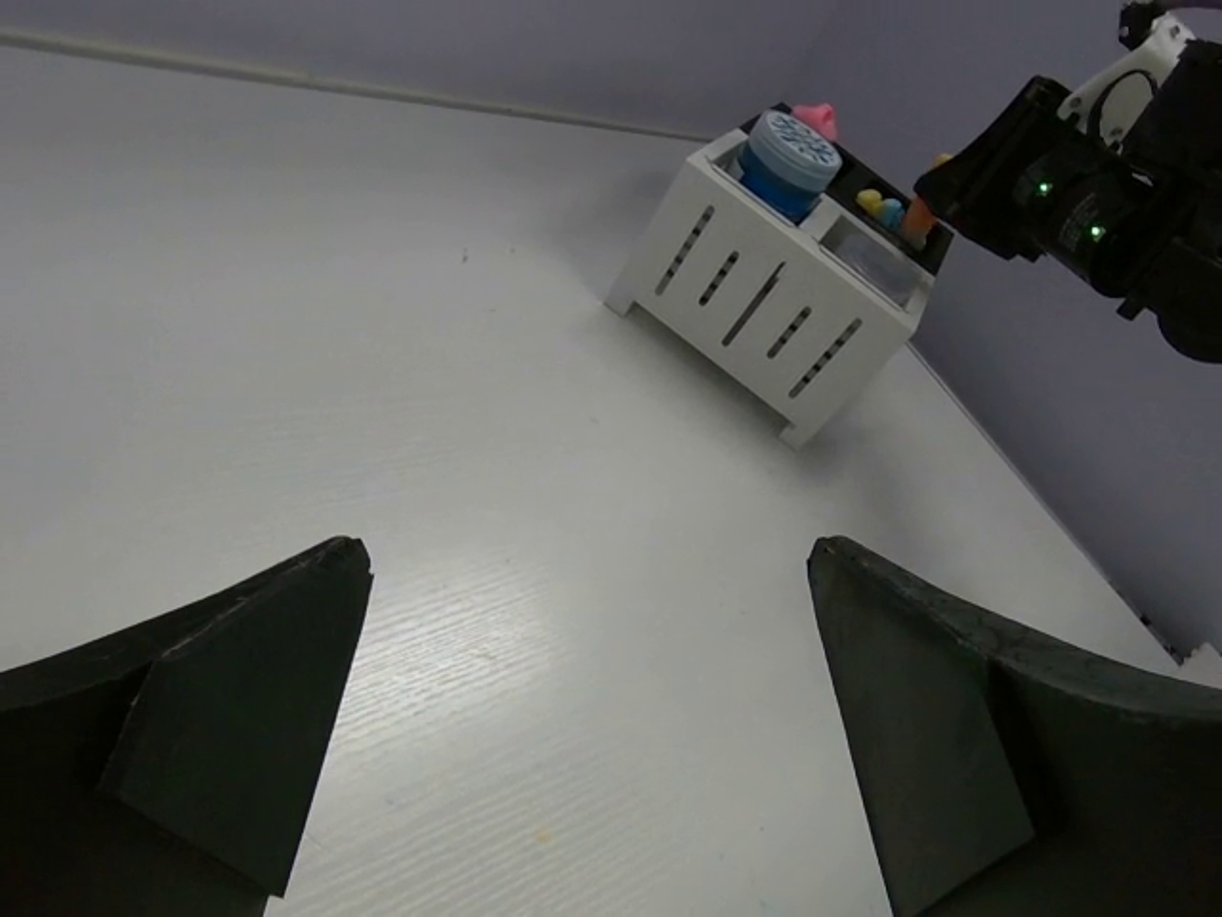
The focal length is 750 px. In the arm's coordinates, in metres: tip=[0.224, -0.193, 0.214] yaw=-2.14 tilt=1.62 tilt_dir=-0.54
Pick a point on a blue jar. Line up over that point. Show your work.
Blue jar: pixel (787, 163)
Spot straight below the gripper: (379, 836)
Offset right in the picture ≈ 0.148 m
Offset up in the picture ≈ 0.382 m
Picture right, in the arm's axes = (cos(yaw), sin(yaw)) = (cos(-2.14), sin(-2.14)) = (-0.539, -0.842)
Picture up, in the arm's axes = (-sin(yaw), cos(yaw)) = (0.842, -0.539)
Move = offset right · picture right + offset up · picture up = 0.148 · (-0.539, -0.842) + 0.382 · (0.842, -0.539) = (0.242, -0.331) m
New position = tip + move = (0.224, -0.193) + (0.242, -0.331) = (0.466, -0.524) m
Length of the move = √(0.242² + (-0.331)²) = 0.410 m
Lined up to begin with (within 0.02 m)? 0.410 ≥ 0.02, so no
